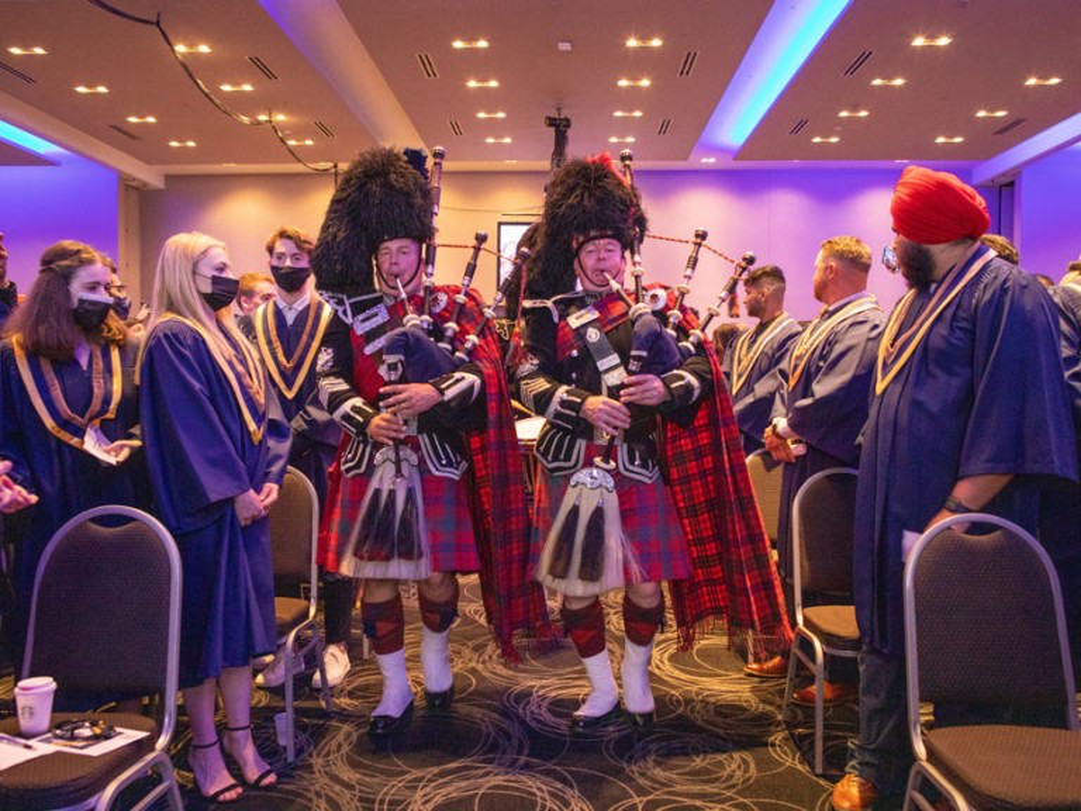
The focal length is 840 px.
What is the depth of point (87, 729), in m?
1.778
